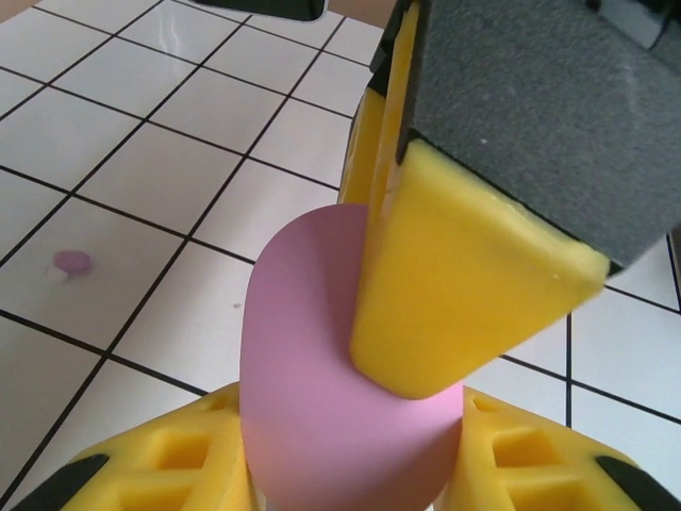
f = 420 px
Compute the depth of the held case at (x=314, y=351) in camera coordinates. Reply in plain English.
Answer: The distance between the lens and the held case at (x=314, y=351) is 2.9 in.
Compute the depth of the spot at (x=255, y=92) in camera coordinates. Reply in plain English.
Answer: The distance between the lens and the spot at (x=255, y=92) is 16.9 in.
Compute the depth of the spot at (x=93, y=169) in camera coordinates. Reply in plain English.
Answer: The distance between the lens and the spot at (x=93, y=169) is 13.4 in.
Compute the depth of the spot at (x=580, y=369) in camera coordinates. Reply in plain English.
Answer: The distance between the lens and the spot at (x=580, y=369) is 12.2 in.
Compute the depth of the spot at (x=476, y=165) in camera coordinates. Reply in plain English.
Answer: The distance between the lens and the spot at (x=476, y=165) is 2.1 in.
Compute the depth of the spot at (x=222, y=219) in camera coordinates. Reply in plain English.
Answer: The distance between the lens and the spot at (x=222, y=219) is 13.1 in.
